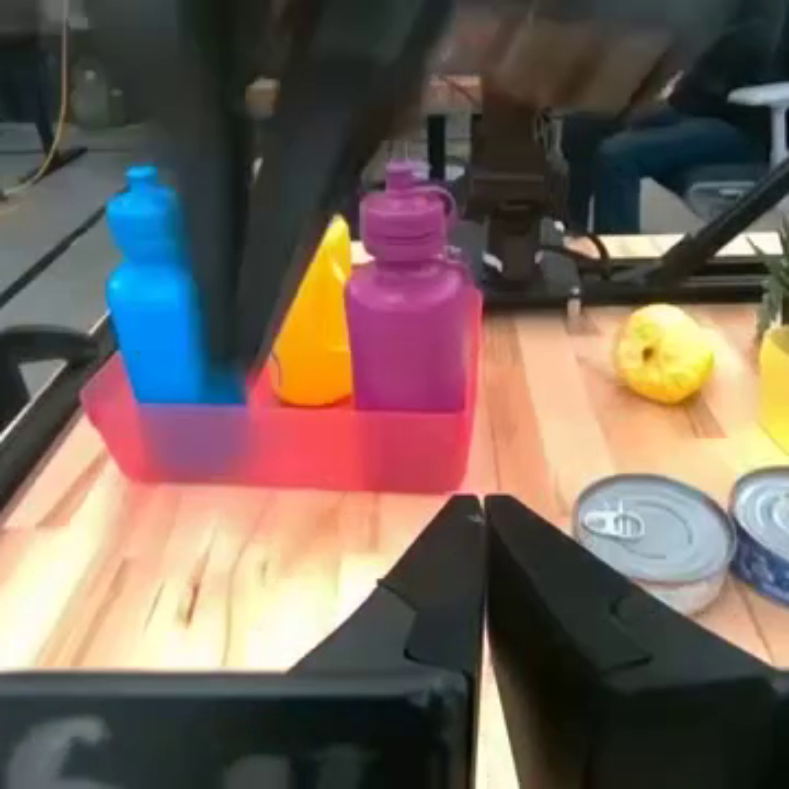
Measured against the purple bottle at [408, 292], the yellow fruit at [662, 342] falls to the right in the image.
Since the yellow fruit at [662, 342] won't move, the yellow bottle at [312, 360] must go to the right in the image to meet it.
